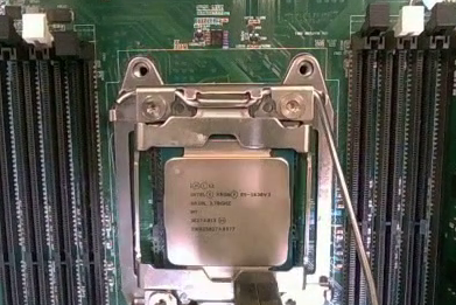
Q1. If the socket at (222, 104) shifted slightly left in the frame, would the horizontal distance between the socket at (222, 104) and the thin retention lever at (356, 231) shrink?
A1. no

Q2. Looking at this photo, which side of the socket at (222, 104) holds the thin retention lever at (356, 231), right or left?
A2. right

